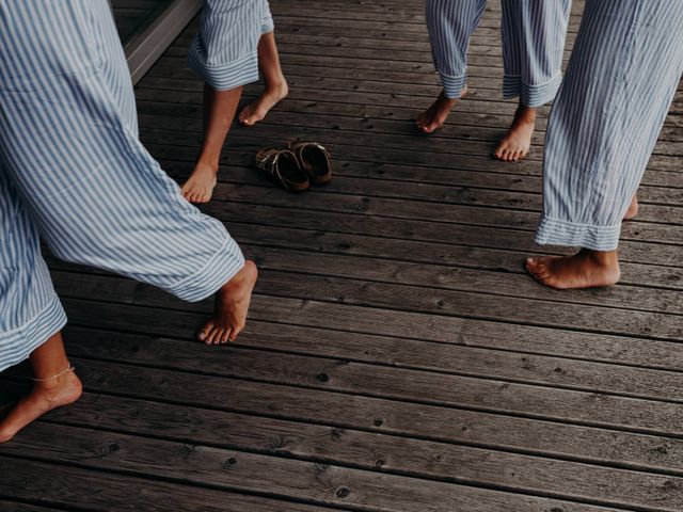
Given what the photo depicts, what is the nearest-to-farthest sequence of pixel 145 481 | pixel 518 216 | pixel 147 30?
pixel 145 481, pixel 518 216, pixel 147 30

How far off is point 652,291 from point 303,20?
6.91 ft

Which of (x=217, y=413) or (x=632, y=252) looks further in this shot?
(x=632, y=252)

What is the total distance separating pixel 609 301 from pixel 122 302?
4.30ft

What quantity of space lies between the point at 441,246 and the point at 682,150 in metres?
0.98

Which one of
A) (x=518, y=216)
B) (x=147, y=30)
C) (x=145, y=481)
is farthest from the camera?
(x=147, y=30)

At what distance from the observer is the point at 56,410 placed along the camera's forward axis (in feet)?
5.84

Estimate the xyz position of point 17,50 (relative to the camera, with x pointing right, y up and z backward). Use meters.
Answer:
(-0.53, 0.34, -1.24)

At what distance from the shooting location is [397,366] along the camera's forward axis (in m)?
1.84

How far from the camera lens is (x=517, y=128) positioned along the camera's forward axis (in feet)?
8.25

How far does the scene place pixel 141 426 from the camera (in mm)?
1735

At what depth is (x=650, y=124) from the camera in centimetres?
179

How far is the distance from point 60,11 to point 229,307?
861mm

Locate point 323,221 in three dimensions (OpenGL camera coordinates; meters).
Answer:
(-0.05, 0.11, -2.30)

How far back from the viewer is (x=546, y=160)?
190 centimetres

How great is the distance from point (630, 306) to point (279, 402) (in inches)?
37.3

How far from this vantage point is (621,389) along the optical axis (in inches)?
69.6

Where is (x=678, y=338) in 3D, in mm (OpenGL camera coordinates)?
(839, -206, -1883)

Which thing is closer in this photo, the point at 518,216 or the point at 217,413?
the point at 217,413

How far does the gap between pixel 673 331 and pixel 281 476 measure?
105 centimetres

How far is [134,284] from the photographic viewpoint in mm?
2123

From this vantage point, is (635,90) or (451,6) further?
(451,6)

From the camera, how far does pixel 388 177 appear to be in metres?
2.46
